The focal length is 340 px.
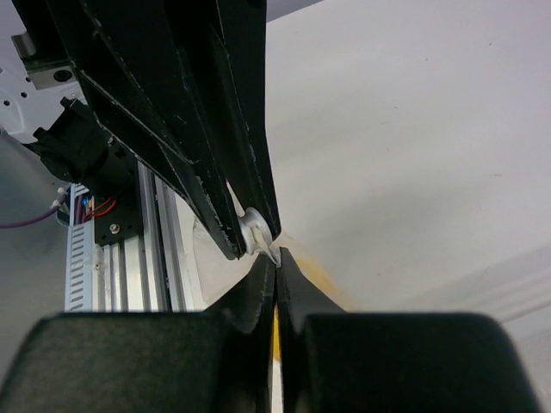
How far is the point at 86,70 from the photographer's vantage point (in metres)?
0.107

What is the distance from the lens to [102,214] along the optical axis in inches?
18.88

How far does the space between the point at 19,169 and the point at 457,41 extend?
2.492 feet

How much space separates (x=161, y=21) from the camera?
8.1 cm

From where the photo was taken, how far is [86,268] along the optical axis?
453 millimetres

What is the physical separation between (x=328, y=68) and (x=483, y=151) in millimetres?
266

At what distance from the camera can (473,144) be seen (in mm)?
420

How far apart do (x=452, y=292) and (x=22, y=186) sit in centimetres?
66.5

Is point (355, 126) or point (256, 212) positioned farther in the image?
point (355, 126)

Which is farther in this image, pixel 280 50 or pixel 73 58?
pixel 280 50

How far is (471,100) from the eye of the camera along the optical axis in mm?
453

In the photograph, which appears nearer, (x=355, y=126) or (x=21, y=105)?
(x=21, y=105)

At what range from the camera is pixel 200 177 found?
0.100m

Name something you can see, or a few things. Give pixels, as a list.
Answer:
- lemon (275, 337)

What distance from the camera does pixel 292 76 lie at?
21.71 inches

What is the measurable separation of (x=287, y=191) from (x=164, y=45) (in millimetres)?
366

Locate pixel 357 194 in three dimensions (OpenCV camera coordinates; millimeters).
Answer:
(98, -20, 422)

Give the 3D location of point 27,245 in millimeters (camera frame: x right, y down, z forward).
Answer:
(-379, 53, 501)
